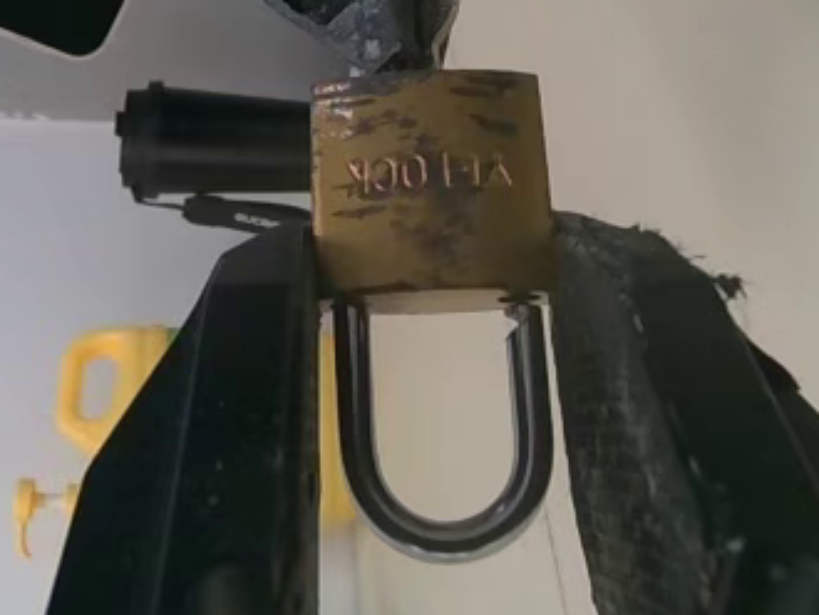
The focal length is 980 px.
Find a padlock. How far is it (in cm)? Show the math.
Pixel: (430, 162)
Endpoints: (425, 73), (450, 559)
Span in the image = √((450 - 425)² + (559 - 73)²) = 487 px
Physical span ≈ 5.1 cm
Distance = focal length · physical span / span in the image = 980 · 5.1 / 487 = 10.3 cm
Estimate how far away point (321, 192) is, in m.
0.10
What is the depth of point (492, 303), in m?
0.10
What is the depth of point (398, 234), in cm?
9.5
